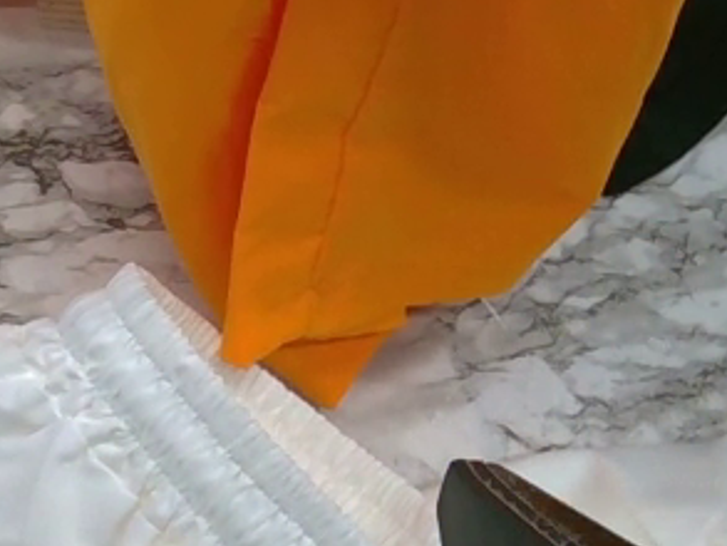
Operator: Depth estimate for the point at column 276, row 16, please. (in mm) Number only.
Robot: 287
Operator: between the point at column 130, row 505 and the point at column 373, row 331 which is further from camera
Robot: point at column 373, row 331
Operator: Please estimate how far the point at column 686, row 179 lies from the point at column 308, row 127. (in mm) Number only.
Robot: 290
